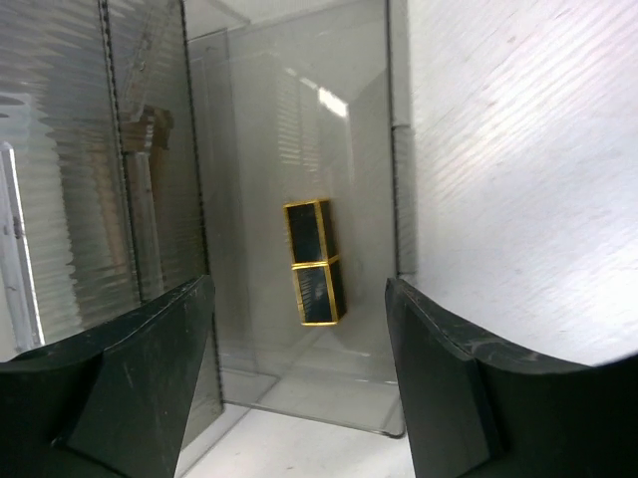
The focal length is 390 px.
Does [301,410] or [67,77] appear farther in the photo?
[301,410]

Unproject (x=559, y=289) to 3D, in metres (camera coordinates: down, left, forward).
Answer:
(0.024, -0.130, 0.204)

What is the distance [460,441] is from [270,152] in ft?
0.71

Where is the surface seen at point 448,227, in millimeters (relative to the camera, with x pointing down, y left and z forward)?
(-9, -78, 222)

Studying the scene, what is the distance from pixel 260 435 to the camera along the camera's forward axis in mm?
302

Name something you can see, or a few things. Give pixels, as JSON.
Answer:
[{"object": "clear drawer", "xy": [300, 392]}]

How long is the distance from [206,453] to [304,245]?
0.22 metres

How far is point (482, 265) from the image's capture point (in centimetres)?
21.7

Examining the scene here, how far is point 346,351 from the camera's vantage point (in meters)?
0.26

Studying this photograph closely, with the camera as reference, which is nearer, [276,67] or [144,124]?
[144,124]

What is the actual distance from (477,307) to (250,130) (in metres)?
0.18

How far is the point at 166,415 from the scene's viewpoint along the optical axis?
10.6cm

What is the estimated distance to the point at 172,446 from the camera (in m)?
0.11

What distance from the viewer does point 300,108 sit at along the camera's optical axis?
247mm

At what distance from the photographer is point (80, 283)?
0.15 m

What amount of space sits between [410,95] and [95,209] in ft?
0.56

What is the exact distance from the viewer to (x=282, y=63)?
0.25m

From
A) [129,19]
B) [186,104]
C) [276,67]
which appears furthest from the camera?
[276,67]
